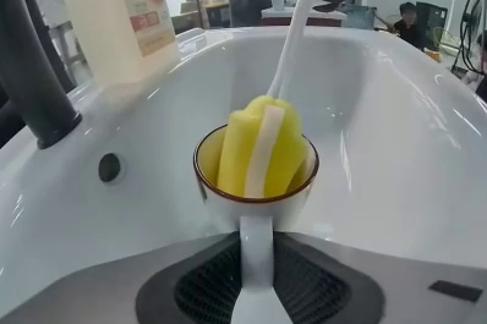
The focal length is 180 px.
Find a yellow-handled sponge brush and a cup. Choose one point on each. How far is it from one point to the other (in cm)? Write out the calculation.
Yellow-handled sponge brush: pixel (263, 148), depth ≈ 10.8 cm
Cup: pixel (256, 218), depth ≈ 10.3 cm
Gap across the image ≈ 4.1 cm
Depth gap = 10.8 - 10.3 = 0.5 cm
Total distance = √(gap across the image² + depth gap²) = √(4.1² + 0.5²) = 4.1 cm
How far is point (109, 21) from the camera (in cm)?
11.9
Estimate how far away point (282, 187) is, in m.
0.11
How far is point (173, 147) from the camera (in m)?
0.17
